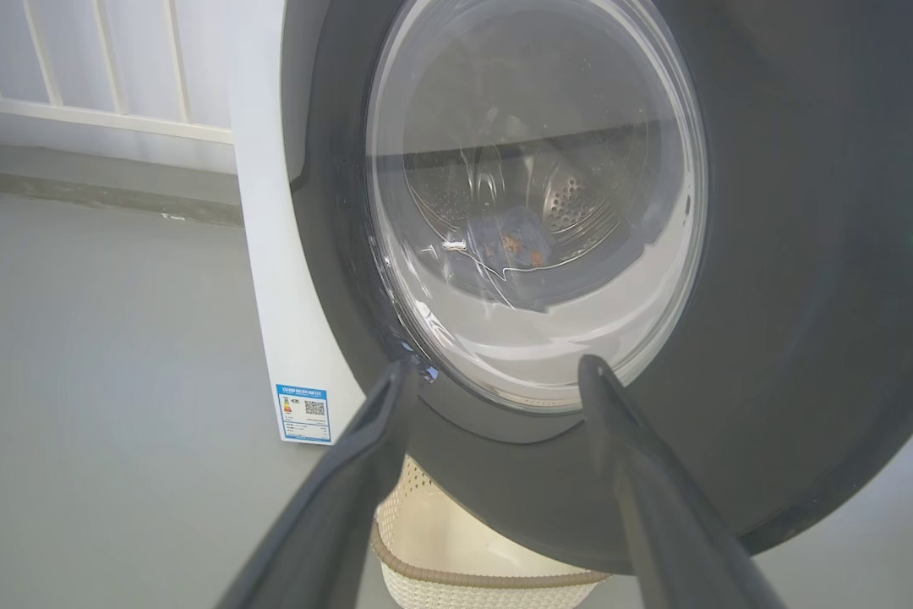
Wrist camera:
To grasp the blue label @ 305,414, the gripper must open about 6.8 centimetres.
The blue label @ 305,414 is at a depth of 55.5 centimetres.
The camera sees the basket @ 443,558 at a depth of 50.7 centimetres.
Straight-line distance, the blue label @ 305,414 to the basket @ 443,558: 25.9 centimetres.
